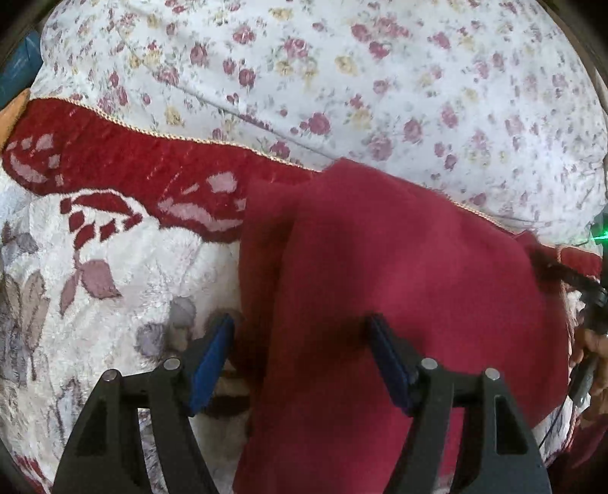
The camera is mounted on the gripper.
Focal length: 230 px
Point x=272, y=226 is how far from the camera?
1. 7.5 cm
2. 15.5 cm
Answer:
2. 15.5 cm
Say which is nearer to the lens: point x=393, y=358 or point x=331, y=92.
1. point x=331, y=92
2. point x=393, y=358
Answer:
2. point x=393, y=358
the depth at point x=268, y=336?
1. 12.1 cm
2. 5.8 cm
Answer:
1. 12.1 cm
